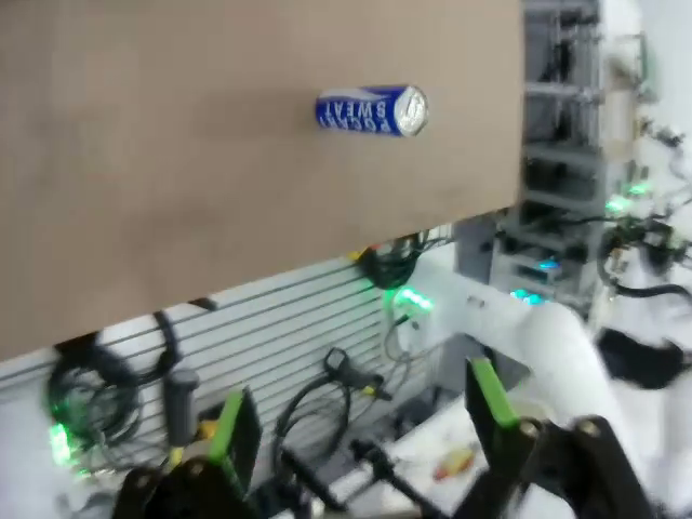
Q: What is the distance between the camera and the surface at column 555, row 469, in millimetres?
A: 83 mm.
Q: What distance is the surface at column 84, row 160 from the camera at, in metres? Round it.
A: 0.30 m.
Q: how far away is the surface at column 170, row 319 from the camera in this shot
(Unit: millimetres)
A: 514 mm.
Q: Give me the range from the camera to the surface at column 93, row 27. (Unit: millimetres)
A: 256 mm.
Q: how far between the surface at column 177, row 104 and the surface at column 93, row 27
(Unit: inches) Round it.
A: 5 in.
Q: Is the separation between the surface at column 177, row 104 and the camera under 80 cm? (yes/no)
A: Yes.
